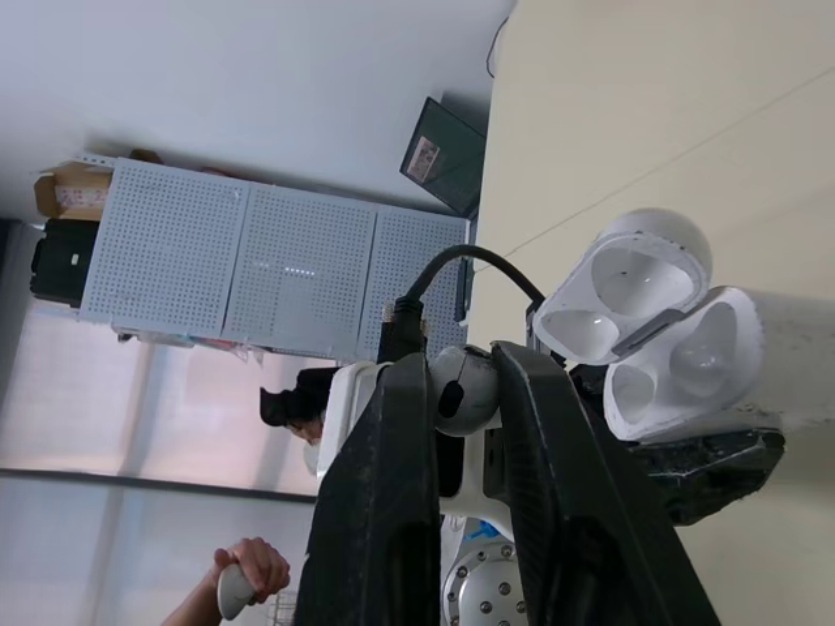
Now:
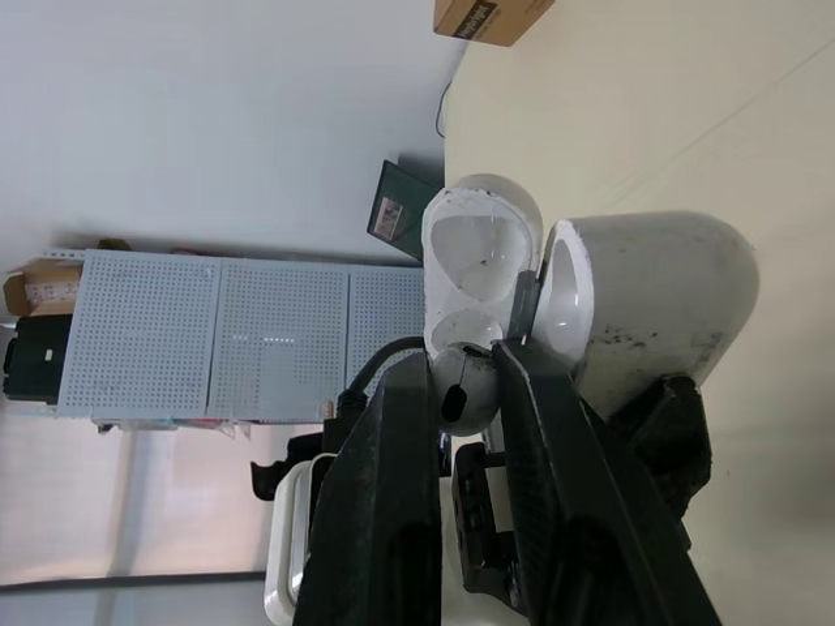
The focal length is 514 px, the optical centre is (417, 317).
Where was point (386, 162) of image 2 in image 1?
[429, 99]
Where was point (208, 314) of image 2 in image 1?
[232, 237]
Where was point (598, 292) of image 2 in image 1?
moved
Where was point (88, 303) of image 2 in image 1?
[115, 212]
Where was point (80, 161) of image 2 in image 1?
[116, 63]
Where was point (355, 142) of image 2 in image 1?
[399, 74]
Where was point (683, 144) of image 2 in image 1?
[758, 106]
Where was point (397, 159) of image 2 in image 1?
[440, 97]
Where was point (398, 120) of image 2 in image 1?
[447, 55]
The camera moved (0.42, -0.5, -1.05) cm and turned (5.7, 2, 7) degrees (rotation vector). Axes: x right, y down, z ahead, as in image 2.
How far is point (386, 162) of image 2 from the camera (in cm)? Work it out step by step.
Match in image 1: (429, 99)
Lens distortion: small
Without the rotation = (429, 99) rotated by (-5.7, -2, -7) degrees = (388, 158)
Parallax in y = 158 - 162 = -4 px, too small to triangulate
Depth ≈ 96.8 cm
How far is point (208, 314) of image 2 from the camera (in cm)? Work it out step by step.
Match in image 1: (232, 237)
Lens distortion: small
Without the rotation = (232, 237) rotated by (-5.7, -2, -7) degrees = (208, 312)
Parallax in y = 312 - 314 = -2 px, too small to triangulate
Depth ≈ 130.2 cm
